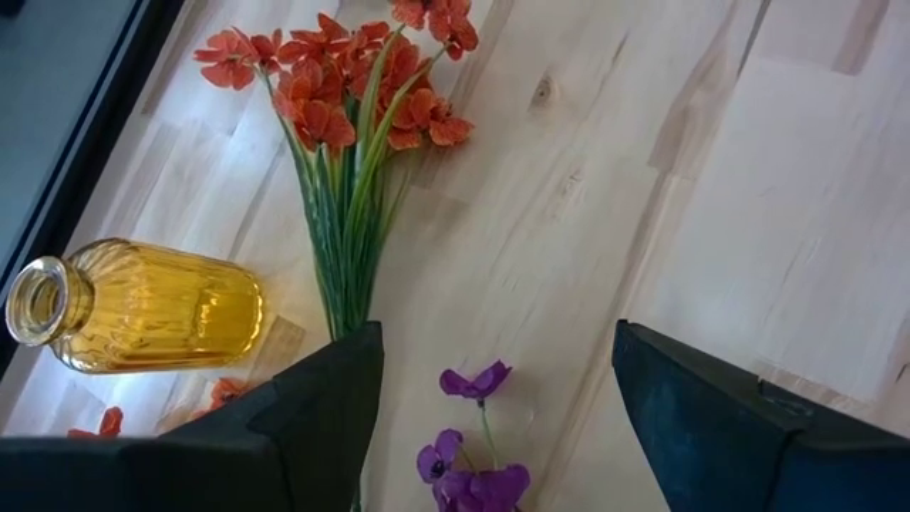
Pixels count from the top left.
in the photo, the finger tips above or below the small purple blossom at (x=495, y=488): above
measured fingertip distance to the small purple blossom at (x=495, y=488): 10 centimetres
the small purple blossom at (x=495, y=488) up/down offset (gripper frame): down by 9 centimetres
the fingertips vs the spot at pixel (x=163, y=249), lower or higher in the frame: lower
